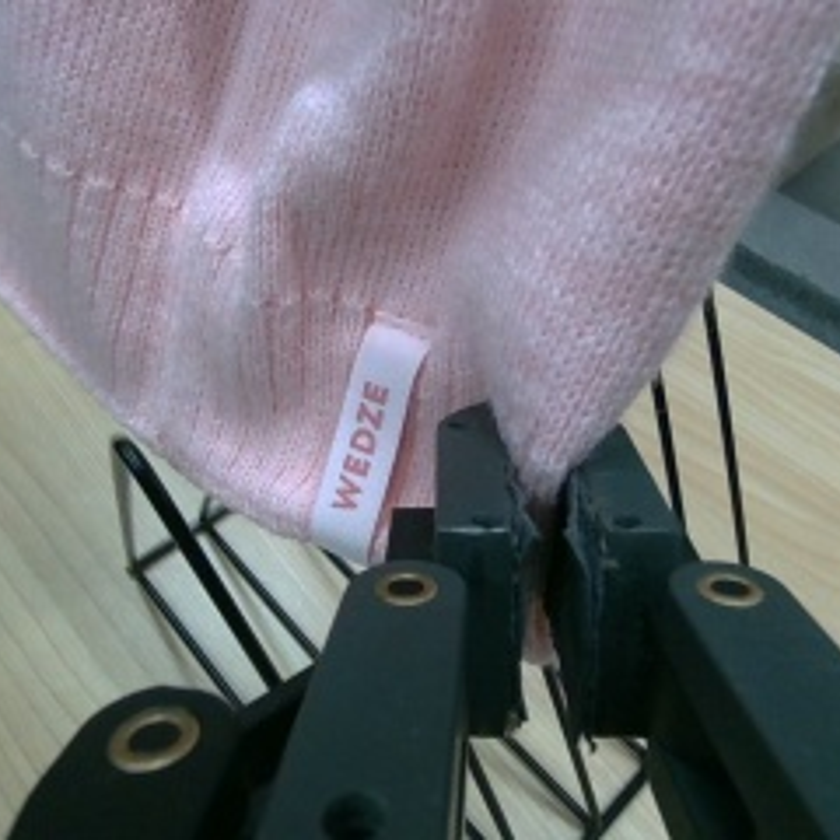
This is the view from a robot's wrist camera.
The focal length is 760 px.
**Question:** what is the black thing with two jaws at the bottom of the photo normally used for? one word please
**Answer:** gripping

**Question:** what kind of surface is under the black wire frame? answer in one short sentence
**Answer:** it's a light surface with a wood grain look.

**Question:** For my lab report, what is the width of the white label at (x=369, y=449)? Roughly is fine.
**Answer:** 1 centimeter

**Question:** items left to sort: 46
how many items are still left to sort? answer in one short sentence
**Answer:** there are 46 items left to sort.

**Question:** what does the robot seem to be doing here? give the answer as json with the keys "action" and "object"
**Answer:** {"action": "gripping", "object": "pink knitted item"}

